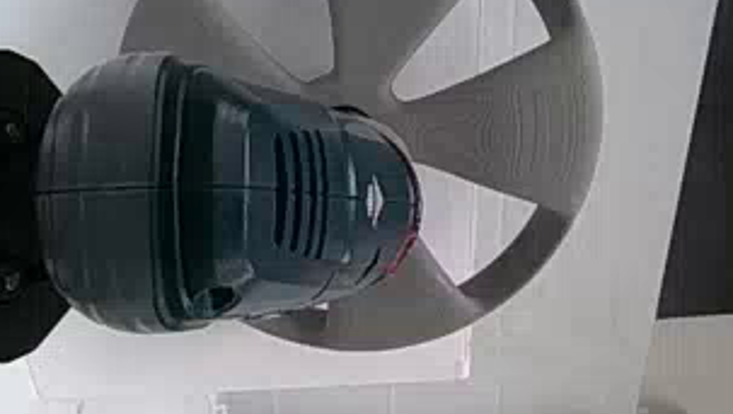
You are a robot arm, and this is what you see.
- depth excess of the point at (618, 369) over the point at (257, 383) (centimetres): 75.9
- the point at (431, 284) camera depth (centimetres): 33.0
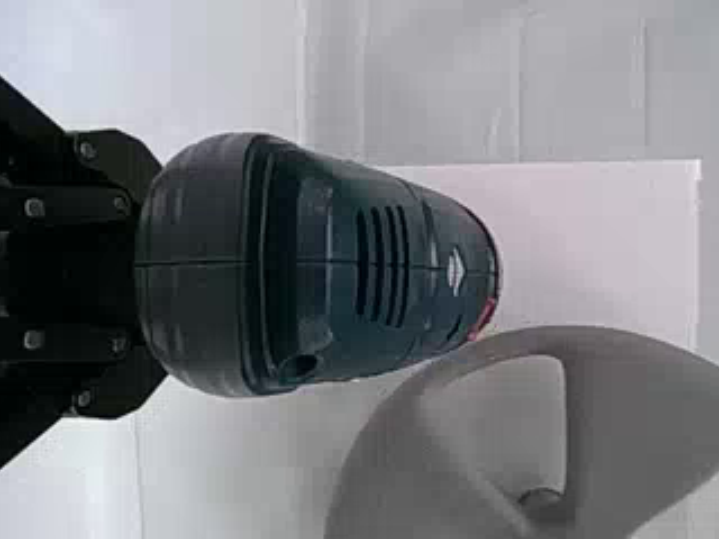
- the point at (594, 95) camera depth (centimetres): 86.4
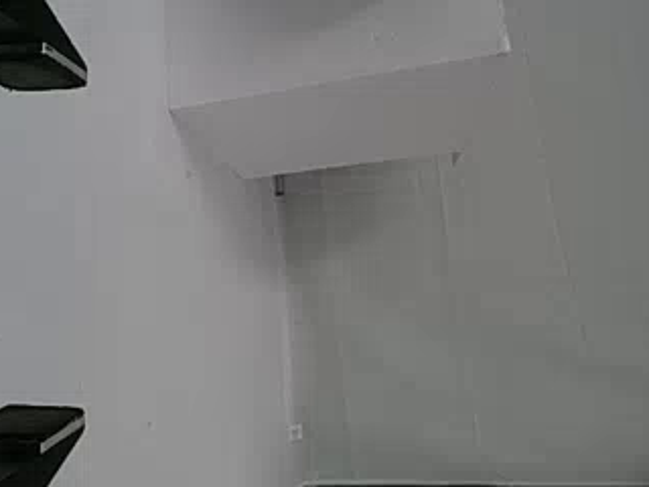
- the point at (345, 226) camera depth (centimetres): 102.5
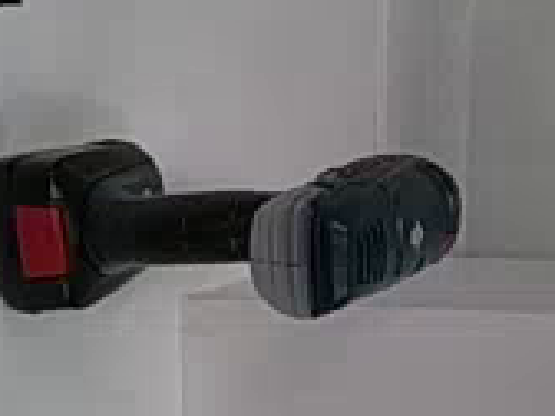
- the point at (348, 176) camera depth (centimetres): 25.8
